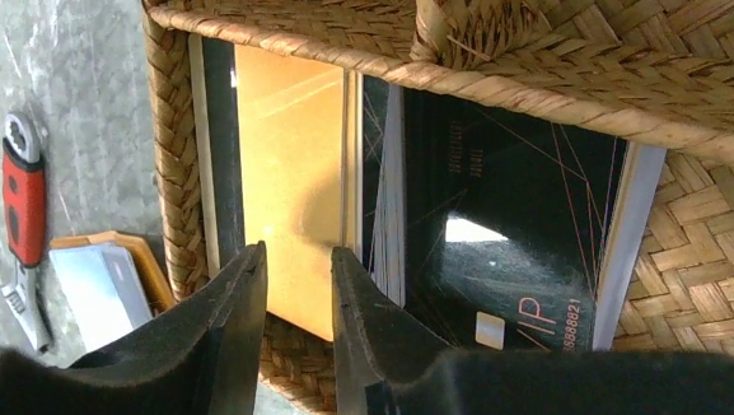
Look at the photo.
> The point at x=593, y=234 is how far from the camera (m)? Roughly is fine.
0.13 meters
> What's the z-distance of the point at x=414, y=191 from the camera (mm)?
142 millimeters
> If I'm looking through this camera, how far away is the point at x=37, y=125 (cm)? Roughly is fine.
33 centimeters
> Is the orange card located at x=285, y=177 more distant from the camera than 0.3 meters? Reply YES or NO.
NO
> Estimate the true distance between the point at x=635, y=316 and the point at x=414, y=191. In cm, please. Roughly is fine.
7 centimeters
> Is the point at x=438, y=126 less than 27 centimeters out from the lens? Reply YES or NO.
YES
